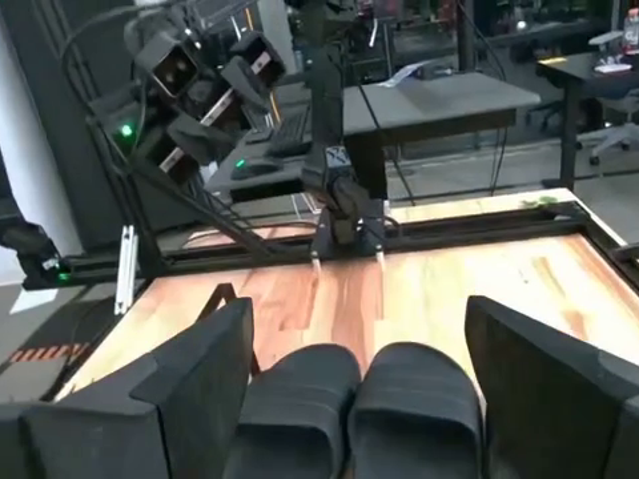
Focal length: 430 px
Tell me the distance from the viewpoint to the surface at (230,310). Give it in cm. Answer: Depth: 9.7 centimeters.
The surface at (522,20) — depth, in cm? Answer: The surface at (522,20) sits about 323.2 centimeters away.
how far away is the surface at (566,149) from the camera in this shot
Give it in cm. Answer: Approximately 253.0 centimeters.
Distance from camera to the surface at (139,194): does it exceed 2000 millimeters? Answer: No
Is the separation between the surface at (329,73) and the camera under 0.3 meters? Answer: No
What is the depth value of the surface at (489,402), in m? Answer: Approximately 0.093 meters.
